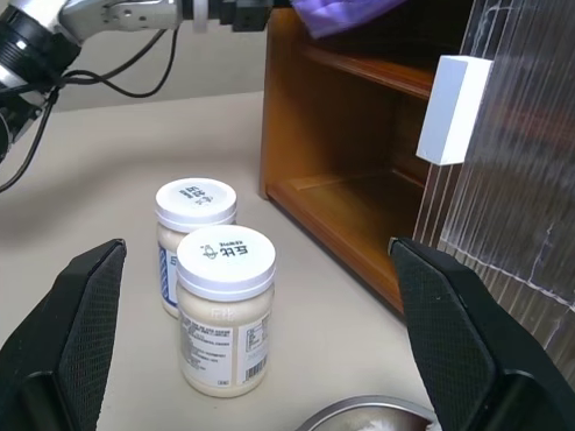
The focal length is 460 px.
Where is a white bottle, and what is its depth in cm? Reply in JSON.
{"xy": [225, 262], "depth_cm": 23.4}
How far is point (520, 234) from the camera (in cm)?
22.0
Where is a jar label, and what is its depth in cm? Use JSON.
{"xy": [165, 256], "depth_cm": 29.7}
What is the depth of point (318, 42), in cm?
36.1
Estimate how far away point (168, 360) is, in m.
0.286
